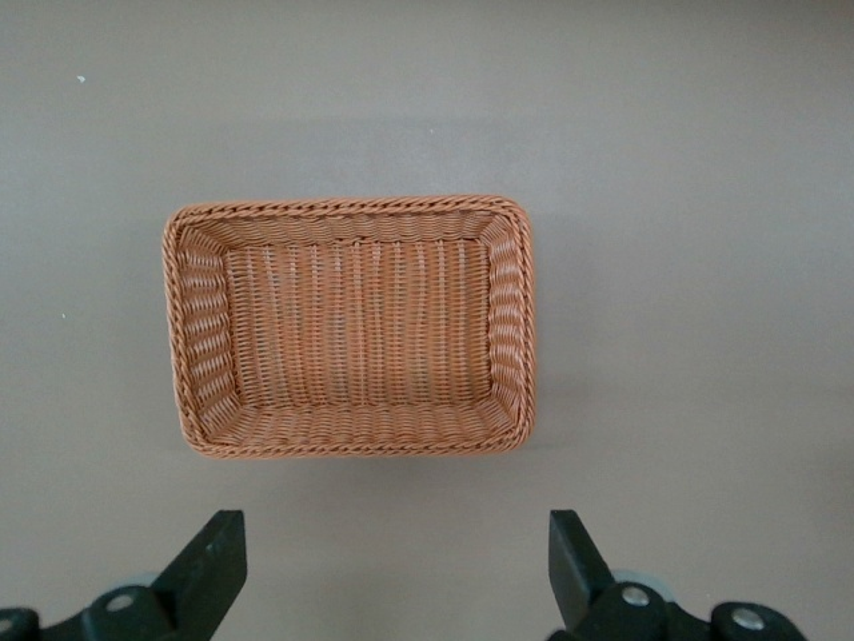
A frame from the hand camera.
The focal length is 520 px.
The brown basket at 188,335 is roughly 24.1 centimetres across.
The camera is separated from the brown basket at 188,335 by 49.6 centimetres.
